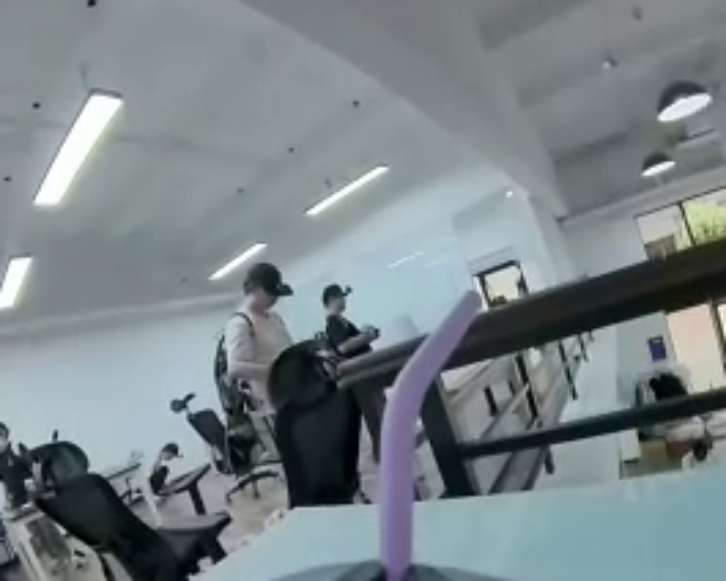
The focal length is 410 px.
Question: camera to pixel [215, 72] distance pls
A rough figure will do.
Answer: ~294 cm

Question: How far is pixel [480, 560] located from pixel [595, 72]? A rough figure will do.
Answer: ~495 cm

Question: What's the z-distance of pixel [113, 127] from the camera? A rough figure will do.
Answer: ~300 cm

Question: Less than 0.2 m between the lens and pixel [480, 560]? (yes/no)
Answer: No

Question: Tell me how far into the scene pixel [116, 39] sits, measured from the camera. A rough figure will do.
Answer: ~227 cm

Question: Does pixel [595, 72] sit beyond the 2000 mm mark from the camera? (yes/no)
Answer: Yes

